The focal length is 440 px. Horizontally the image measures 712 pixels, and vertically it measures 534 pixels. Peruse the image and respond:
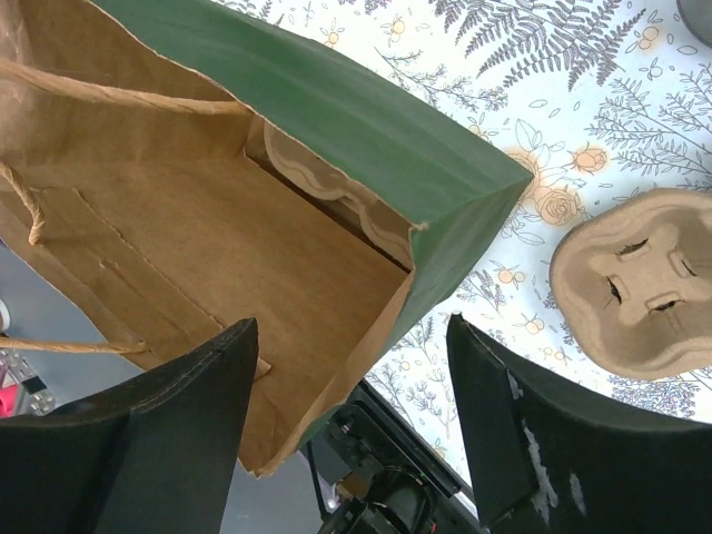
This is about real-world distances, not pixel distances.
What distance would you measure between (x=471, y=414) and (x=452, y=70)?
300 millimetres

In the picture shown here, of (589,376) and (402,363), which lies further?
(402,363)

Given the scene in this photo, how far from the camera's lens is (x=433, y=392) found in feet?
1.354

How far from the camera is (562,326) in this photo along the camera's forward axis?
347mm

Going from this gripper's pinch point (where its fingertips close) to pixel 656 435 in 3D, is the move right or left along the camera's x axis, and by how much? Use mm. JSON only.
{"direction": "right", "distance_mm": 34}

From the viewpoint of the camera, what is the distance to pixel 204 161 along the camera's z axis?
1.094ft

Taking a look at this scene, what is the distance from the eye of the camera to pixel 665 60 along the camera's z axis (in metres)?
0.281

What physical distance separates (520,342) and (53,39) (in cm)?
36.5

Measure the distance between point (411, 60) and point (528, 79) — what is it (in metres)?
0.095

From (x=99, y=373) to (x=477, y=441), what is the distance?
0.711 m

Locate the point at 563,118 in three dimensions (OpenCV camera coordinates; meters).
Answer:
(0.150, -0.111, 0.315)

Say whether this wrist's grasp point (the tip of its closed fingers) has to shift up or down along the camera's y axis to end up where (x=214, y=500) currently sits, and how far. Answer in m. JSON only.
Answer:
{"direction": "down", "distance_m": 0.037}

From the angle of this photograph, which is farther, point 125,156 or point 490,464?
point 125,156

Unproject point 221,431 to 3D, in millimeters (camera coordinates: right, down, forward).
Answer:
(-34, 41, 111)

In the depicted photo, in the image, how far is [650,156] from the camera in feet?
0.972

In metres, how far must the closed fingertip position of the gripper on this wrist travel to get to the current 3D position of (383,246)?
0.207

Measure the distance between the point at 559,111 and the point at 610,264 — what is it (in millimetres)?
116

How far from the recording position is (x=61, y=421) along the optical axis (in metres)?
0.061

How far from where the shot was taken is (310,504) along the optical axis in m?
0.521

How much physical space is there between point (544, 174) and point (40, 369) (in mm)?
853

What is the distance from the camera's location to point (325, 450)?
490 mm

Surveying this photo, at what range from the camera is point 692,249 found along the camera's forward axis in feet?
0.882

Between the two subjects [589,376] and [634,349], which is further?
[589,376]

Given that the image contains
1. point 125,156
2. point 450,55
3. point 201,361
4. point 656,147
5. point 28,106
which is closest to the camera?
point 201,361

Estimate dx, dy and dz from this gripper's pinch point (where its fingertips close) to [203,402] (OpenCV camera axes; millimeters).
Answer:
(-33, 10, -51)

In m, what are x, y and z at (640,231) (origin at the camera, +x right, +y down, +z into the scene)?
(0.173, -0.024, 0.264)

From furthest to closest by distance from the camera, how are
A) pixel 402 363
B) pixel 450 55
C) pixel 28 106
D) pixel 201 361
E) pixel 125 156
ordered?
pixel 402 363
pixel 450 55
pixel 125 156
pixel 28 106
pixel 201 361
